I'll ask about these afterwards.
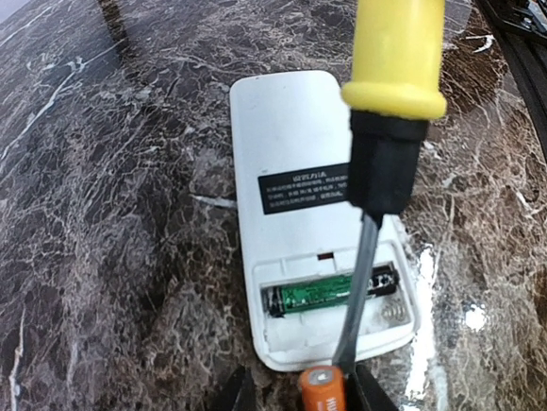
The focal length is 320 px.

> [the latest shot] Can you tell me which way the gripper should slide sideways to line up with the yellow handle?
right
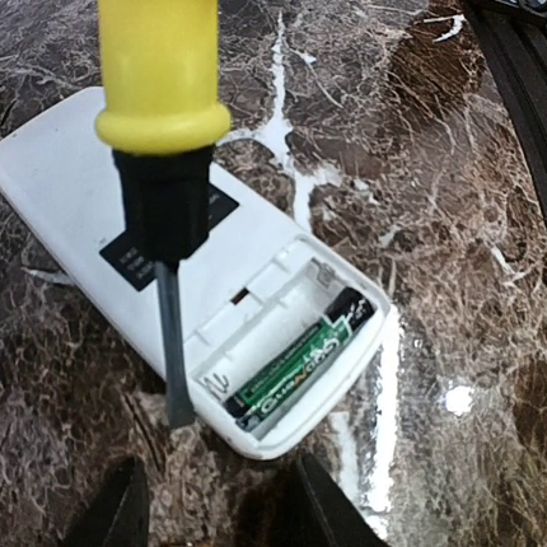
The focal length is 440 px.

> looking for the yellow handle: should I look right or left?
left
